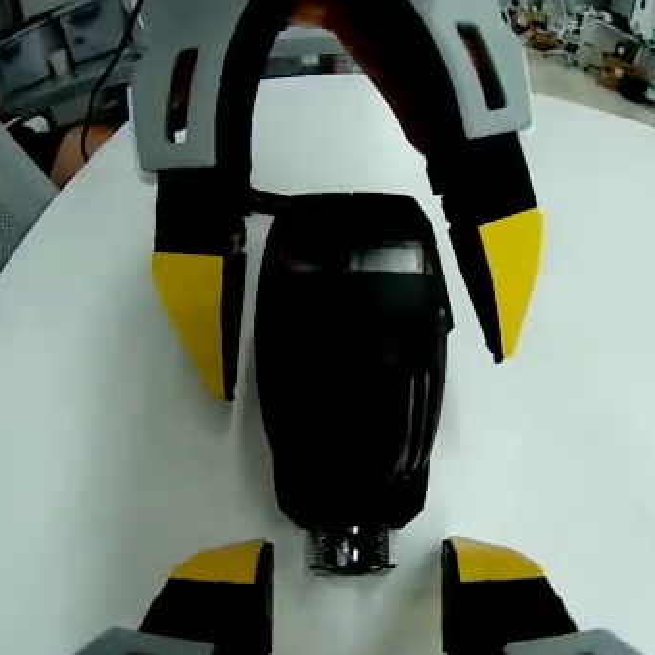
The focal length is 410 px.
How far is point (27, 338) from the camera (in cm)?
17.7
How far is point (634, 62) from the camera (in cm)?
276.8
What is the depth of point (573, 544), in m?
0.126
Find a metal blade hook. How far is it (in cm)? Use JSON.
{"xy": [353, 550], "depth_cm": 11.0}
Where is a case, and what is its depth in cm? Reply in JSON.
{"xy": [353, 359], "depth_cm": 8.4}
